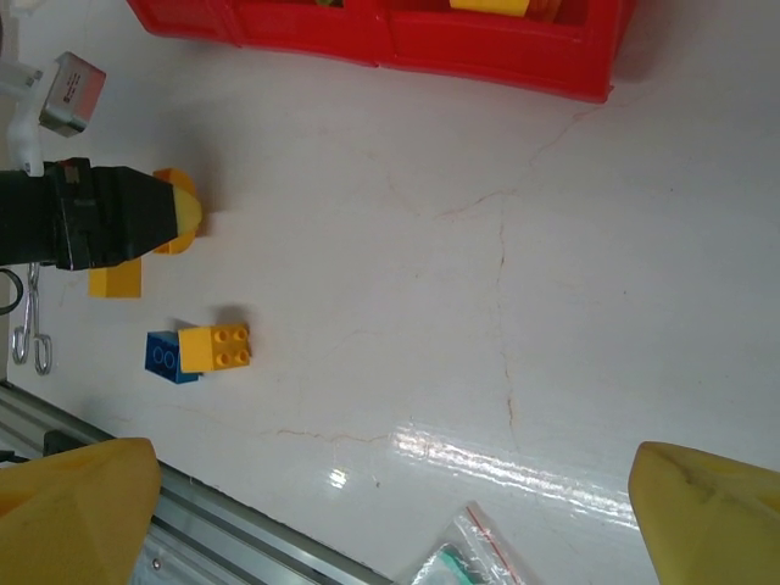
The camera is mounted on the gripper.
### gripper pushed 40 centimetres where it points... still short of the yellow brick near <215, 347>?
No

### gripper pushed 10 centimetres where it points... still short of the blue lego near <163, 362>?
Yes

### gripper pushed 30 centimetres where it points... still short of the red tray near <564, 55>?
No

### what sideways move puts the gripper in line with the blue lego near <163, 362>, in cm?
That's 18.2 centimetres to the left.

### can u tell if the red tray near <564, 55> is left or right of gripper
Right for the red tray near <564, 55>.

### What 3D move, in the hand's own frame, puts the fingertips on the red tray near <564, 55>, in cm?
In the end effector's own frame, reaching the red tray near <564, 55> takes a move of 6.8 centimetres to the right, 7.2 centimetres up and 14.3 centimetres forward.

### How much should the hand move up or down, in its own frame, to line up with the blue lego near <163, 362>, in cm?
The TCP, moving up or down in the gripper's own frame to center on the blue lego near <163, 362>, needs to go 14.8 centimetres down.

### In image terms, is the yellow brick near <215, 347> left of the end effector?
Yes

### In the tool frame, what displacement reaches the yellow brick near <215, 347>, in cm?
It's 12.3 centimetres to the left, 11.1 centimetres down and 20.9 centimetres forward in the gripper's frame.

